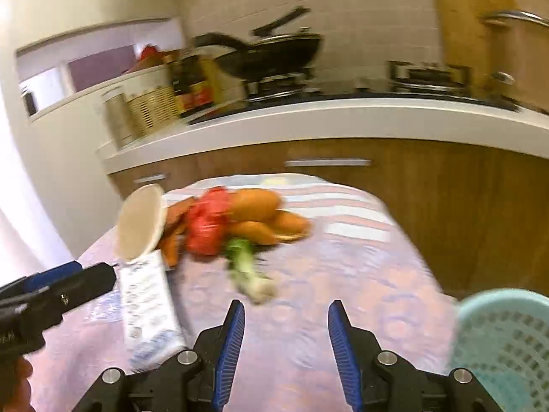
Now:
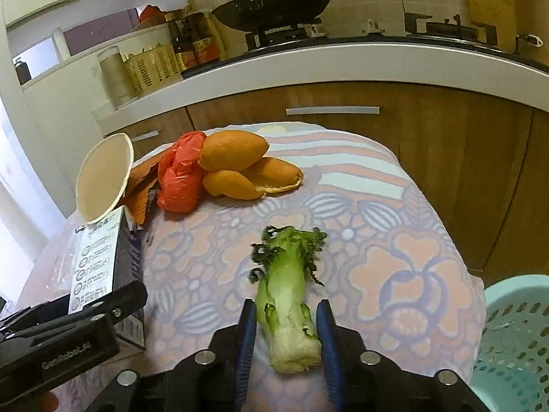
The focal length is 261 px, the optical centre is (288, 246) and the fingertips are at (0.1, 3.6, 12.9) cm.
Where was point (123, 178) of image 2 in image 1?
[156, 224]
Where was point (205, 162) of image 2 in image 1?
[233, 214]
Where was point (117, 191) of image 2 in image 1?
[151, 235]
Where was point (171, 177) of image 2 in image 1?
[202, 225]
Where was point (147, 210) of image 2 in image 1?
[178, 253]
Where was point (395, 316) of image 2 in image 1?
[389, 328]
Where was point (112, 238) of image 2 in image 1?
[157, 277]
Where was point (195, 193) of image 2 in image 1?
[223, 239]
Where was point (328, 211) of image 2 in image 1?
[333, 254]
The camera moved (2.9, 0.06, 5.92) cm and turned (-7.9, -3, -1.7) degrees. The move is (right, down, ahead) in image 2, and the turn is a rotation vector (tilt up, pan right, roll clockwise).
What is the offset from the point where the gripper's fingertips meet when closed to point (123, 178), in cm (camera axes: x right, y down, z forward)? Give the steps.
In image 1: (156, 224)
Lens distortion: too large to triangulate
Depth ~ 22.3 cm
Right of the camera ~ -17.0 cm
Down from the camera ~ -7.0 cm
Offset = (right, down, depth) - fingertips = (-17.0, -7.0, 22.3) - (0.1, 3.6, 12.9) = (-17.1, -10.6, 9.4) cm
If I closed now, would that point be between the fingertips? no
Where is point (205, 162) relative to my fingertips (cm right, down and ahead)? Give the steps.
In image 1: (233, 214)
Lens distortion: too large to triangulate
Depth ~ 20.7 cm
Right of the camera ~ -7.1 cm
Down from the camera ~ -7.2 cm
Offset = (right, down, depth) - fingertips = (-7.1, -7.2, 20.7) - (0.1, 3.6, 12.9) = (-7.2, -10.8, 7.8) cm
If I closed now, would that point be between the fingertips? no
